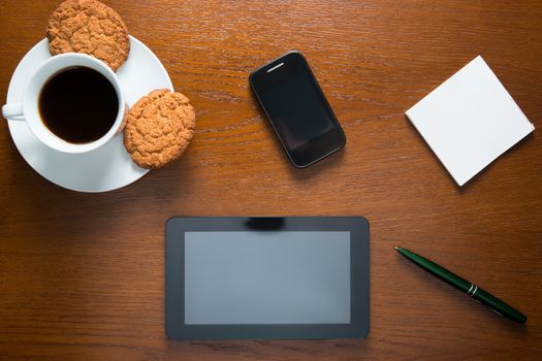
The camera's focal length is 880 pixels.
The black smartphone is at a depth of 83.0 cm.
The 3D distance between the black smartphone @ (297, 109) and the green pen @ (466, 287) comes to 23.2 cm.
The camera sees the black tablet at a depth of 83.3 cm.
Seen from the camera, the cookie on saucer @ (159, 128) lies at a depth of 78.9 cm.
